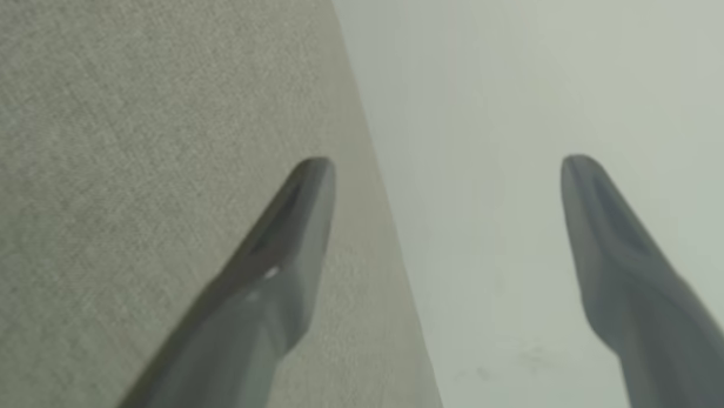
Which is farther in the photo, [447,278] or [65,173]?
[447,278]

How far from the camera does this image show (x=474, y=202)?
762 millimetres

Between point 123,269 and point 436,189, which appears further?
point 436,189

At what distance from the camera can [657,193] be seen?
684 mm

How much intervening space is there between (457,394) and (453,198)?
0.43 metres

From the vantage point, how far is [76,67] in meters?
0.18

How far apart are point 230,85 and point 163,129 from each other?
50mm

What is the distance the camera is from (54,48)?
0.17 metres

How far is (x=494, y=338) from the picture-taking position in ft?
3.03

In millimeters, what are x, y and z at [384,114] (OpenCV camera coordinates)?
(28, -111, 708)

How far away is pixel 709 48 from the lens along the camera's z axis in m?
0.56

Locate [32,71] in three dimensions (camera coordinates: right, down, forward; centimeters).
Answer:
(-8.8, -3.7, 16.8)

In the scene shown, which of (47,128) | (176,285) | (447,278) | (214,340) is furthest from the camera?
(447,278)

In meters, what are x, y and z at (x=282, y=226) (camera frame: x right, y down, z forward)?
(-0.012, 0.003, 0.092)

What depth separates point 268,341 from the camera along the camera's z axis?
0.273ft

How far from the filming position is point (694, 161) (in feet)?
2.11

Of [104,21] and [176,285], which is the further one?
[176,285]

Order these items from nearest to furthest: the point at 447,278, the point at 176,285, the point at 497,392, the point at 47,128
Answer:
the point at 47,128 → the point at 176,285 → the point at 447,278 → the point at 497,392

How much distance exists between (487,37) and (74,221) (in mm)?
519

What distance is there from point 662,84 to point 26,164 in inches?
24.23

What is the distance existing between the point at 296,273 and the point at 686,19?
61.1 cm

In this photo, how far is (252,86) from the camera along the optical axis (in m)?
0.27

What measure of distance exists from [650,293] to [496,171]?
0.67m
